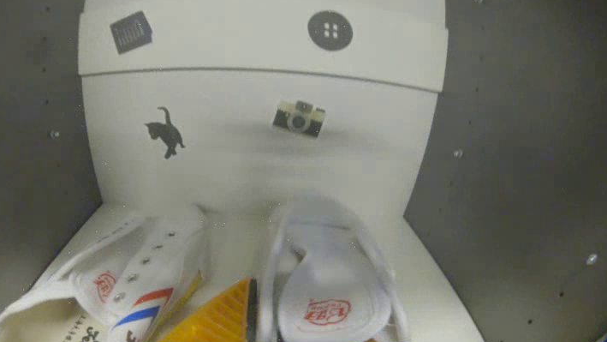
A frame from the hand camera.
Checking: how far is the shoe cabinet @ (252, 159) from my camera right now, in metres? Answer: 0.241
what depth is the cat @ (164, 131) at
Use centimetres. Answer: 21.6
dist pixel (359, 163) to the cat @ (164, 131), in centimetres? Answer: 18.0
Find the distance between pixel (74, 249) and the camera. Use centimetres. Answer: 17.5
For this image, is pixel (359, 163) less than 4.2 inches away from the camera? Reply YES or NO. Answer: NO
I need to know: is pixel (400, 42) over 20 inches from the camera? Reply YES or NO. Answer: NO
